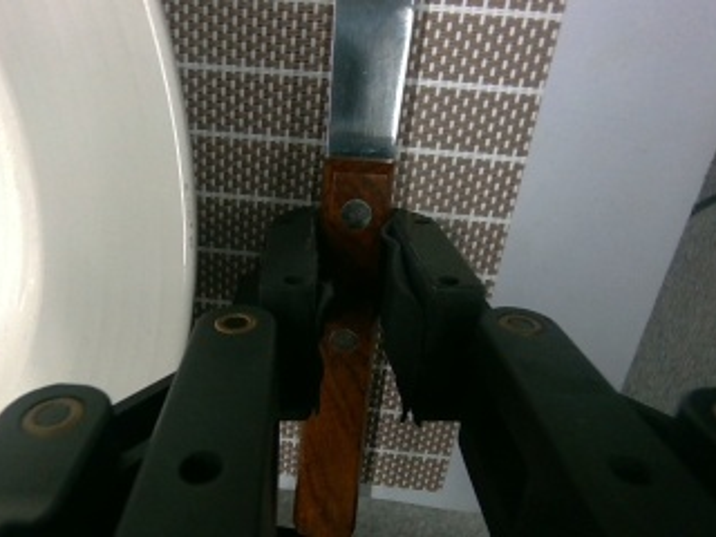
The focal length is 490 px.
Would you say the surface at (115, 135) sits under 40mm away from the camera? Write 1 for yes and 0 for no. -> 0
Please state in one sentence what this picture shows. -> A black gripper is positioned around the wooden handle of a metal-bladed knife, beside a white, rounded dish on a woven brown and white mat.
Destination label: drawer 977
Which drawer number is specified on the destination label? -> The destination label specifies drawer 977.
How far into the scene is the knife at (350, 278), counting from the camera? -> Approximately 95mm
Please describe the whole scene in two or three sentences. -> The two dark jaws of a gripper are positioned on either side of a reddish-brown wooden handle with metal rivets, which is attached to a flat metal blade. Beneath it lies a woven brown mat with white lines, and part of a glossy white dish is visible on the left. A plain pale surface and a speckled grey area appear on the right.
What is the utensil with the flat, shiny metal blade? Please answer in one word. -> Knife
